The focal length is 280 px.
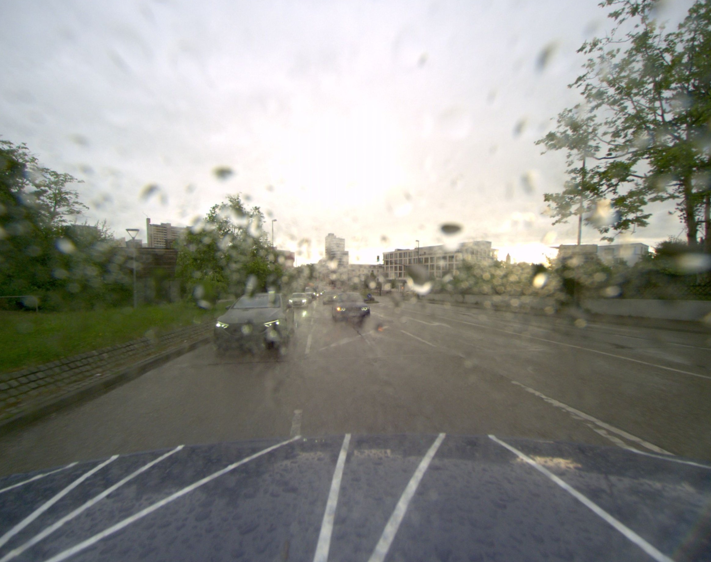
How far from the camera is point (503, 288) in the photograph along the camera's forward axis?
24661 millimetres

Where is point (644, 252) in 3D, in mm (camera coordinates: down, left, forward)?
(-6858, -72981, 72878)

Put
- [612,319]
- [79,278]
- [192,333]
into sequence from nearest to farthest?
[192,333] → [612,319] → [79,278]

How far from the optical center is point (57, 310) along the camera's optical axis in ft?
47.8

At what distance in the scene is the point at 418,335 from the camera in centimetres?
959

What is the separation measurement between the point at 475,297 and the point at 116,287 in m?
31.9

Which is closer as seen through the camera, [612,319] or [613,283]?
[612,319]

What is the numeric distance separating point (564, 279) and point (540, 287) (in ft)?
5.33

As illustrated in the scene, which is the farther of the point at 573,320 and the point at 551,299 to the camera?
the point at 551,299

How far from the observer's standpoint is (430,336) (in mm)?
9367

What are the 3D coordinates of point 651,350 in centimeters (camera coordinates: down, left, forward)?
(181, -766, 735)

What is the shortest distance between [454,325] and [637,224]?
8379 mm

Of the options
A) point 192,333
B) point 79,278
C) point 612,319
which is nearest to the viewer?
point 192,333

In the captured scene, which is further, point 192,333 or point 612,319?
point 612,319

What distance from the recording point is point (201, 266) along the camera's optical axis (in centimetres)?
3890

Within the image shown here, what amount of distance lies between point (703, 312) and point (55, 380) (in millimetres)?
20261

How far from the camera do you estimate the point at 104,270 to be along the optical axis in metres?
20.5

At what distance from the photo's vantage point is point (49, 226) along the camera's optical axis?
19369 millimetres

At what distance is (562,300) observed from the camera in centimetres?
1801

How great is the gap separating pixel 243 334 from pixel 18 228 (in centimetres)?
1549

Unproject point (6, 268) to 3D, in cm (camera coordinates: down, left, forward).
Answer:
(-65, 1857, 1442)

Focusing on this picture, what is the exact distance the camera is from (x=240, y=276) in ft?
115

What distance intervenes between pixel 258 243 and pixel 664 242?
85939mm
